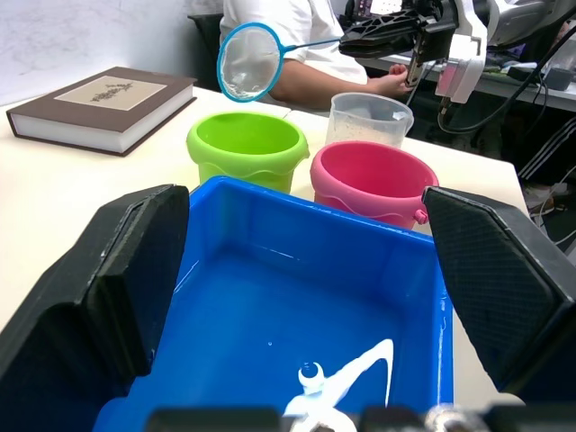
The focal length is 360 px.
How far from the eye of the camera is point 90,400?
0.198 ft

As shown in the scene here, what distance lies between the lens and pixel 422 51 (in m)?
0.32

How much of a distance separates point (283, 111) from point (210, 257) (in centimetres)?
41.5

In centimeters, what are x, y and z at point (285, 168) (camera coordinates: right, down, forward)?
(-0.2, -4.1, 30.9)

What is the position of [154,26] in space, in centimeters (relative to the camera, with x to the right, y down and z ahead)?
(-30.9, -43.9, 81.0)

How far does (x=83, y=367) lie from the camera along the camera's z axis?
5.8 cm

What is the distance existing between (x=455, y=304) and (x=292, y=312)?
0.20 metres

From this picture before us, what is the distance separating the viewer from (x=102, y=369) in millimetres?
61

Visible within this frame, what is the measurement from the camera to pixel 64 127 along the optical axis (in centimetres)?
46.8

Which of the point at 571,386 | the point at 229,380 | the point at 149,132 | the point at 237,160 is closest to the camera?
the point at 571,386

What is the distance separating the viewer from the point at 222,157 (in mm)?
294

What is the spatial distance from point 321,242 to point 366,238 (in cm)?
3.5

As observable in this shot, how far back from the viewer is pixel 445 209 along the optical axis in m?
0.09

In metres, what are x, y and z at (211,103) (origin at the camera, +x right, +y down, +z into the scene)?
(-0.143, -0.213, 0.666)

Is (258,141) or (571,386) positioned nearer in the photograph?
(571,386)

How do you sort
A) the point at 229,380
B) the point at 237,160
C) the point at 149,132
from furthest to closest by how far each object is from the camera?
the point at 149,132 > the point at 237,160 > the point at 229,380

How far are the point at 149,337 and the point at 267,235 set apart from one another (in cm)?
22.0

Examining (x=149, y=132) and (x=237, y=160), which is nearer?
(x=237, y=160)

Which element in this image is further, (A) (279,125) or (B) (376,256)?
(A) (279,125)

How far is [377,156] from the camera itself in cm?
35.4

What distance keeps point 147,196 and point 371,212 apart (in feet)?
0.70

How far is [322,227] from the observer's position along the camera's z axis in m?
0.27

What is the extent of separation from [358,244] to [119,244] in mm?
219
